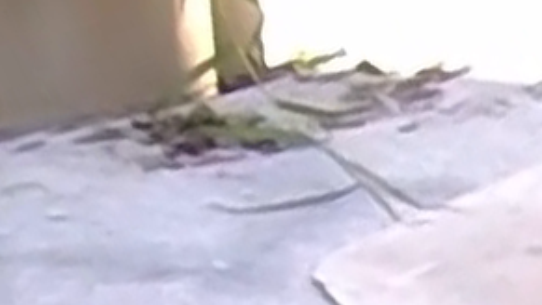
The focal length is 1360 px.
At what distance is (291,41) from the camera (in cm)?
264.3

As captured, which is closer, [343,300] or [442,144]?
[343,300]

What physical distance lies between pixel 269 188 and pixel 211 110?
1.518ft

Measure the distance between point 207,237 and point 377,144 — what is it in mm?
347

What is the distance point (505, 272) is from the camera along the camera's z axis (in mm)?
1361

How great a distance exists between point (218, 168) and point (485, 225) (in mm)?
467

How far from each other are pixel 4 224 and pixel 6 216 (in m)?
0.03

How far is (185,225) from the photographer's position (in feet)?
5.30

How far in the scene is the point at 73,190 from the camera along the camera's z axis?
1.78 metres

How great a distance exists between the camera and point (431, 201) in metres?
1.60

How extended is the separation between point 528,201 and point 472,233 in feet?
0.43

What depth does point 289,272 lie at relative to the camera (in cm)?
142.2

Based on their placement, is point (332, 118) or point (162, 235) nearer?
point (162, 235)

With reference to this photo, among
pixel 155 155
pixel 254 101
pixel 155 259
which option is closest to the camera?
pixel 155 259

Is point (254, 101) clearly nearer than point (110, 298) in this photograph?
No

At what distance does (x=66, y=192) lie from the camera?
1.78m

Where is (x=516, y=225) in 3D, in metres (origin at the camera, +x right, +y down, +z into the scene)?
(0.268, 0.080, 1.488)

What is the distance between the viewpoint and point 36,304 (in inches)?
55.54

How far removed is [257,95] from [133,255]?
2.459ft

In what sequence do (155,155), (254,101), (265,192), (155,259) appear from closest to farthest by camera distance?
(155,259)
(265,192)
(155,155)
(254,101)

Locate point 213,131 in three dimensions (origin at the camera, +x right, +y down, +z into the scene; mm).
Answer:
(-86, -32, 2023)

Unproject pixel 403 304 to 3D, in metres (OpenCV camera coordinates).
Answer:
(0.127, 0.146, 1.316)

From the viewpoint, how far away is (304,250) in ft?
4.86
